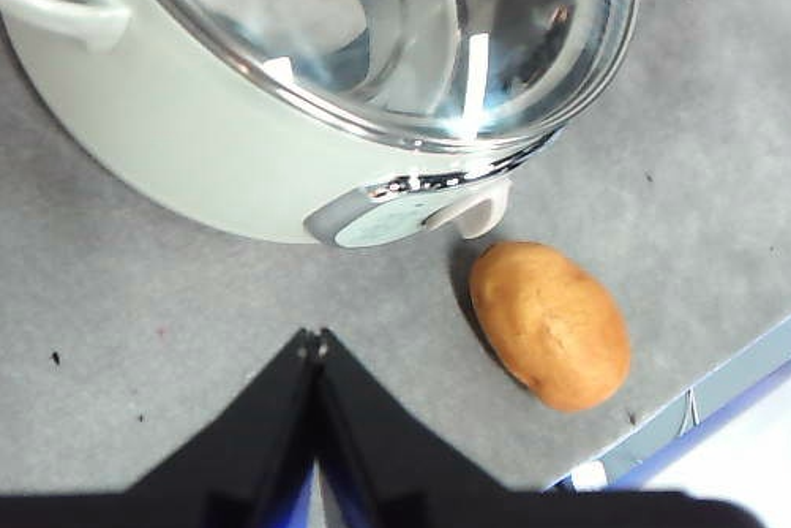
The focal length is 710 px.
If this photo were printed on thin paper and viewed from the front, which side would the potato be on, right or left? right
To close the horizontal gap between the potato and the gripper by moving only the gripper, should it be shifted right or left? right
